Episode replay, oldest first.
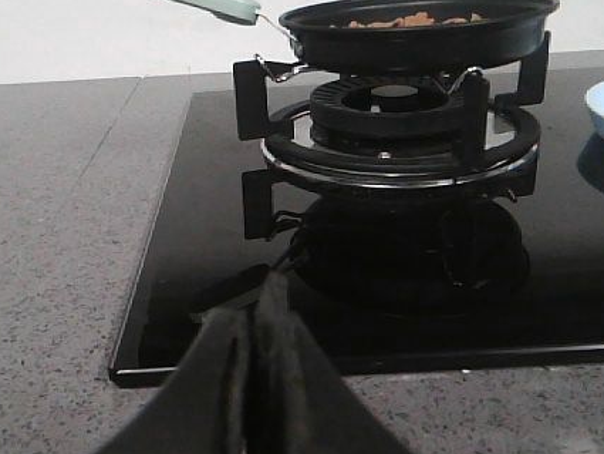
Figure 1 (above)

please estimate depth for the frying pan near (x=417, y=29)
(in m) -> 0.365
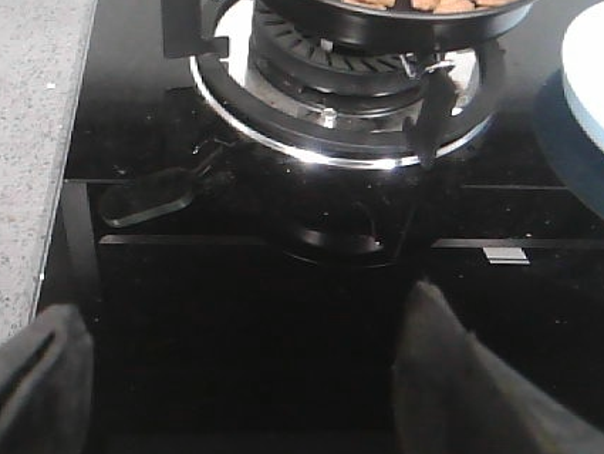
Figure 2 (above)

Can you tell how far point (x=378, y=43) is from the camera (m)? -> 0.312
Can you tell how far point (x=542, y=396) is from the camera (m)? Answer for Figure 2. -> 0.088
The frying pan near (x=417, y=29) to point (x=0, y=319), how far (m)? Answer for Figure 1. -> 0.247
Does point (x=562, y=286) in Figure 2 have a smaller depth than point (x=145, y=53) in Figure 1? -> Yep
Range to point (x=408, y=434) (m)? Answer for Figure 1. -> 0.226
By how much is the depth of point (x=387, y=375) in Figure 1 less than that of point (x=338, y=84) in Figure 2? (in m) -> 0.100
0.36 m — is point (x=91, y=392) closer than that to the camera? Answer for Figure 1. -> Yep
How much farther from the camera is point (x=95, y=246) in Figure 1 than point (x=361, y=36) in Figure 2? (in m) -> 0.046
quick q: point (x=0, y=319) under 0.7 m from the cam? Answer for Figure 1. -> Yep
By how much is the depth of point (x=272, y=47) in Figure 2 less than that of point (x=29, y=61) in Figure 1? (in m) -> 0.337
